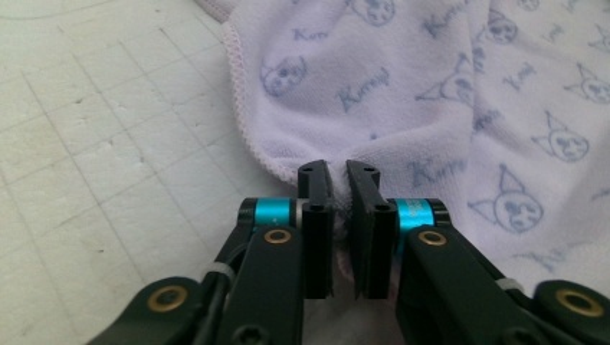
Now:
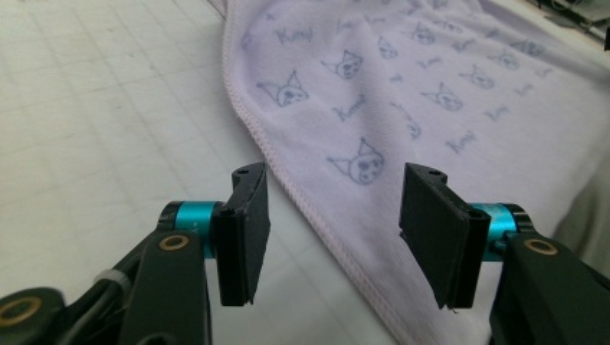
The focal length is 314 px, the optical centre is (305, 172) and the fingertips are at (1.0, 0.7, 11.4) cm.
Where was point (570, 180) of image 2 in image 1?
out of view
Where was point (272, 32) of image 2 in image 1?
[306, 60]
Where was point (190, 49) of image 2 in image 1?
[193, 113]
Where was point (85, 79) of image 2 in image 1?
[48, 204]
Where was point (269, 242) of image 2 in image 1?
out of view
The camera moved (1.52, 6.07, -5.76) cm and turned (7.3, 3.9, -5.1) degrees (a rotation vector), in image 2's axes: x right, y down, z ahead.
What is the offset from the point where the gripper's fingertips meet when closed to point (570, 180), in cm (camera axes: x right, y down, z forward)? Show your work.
Match in image 1: out of view, so can't triangulate
Depth ≈ 19.4 cm
Right of the camera ≈ 16.6 cm
Down from the camera ≈ 0.5 cm
From the fingertips = (right, down, depth) − fingertips = (16.6, 0.5, 19.4) − (1.0, 0.7, 11.4) = (15.6, -0.2, 8.0) cm
Is that point where the fingertips would close? no
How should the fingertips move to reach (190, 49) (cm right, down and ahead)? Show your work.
Match in image 1: (193, 113)
Lens distortion: small
With the camera's turn undone = (193, 113) rotated by (-7.3, -3.9, 5.1) degrees = (175, 142)
Parallax in y = 142 − 49 = 93 px
Pixels from centre = 142 − 172 = -30 px
Depth = (focal length × move down − pixels from centre × move ahead) / parallax = (314 × 6.07 − (-30) × (-5.76)) / 93 = (1905.98 − 172.8) / 93 = 1733.18 / 93 = 18.6 cm
Right of the camera = (x − centre x) × depth / focal length = (190 − 305) × 18.6 / 314 = -6.8 cm
Down from the camera = (y − centre y) × depth / focal length = (49 − 172) × 18.6 / 314 = -7.3 cm
From the fingertips = (right, down, depth) − fingertips = (-6.8, -7.3, 18.6) − (1.0, 0.7, 11.4) = (-7.8, -8.0, 7.2) cm
Is that point where the fingertips would close? no
